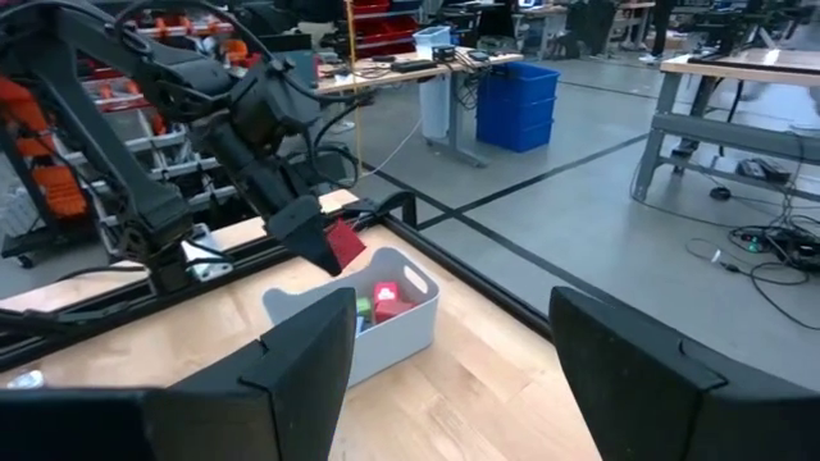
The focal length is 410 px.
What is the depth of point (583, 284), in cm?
192.1
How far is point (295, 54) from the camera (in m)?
2.10
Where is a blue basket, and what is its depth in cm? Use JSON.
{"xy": [519, 82], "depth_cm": 312.2}
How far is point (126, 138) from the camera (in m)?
1.88
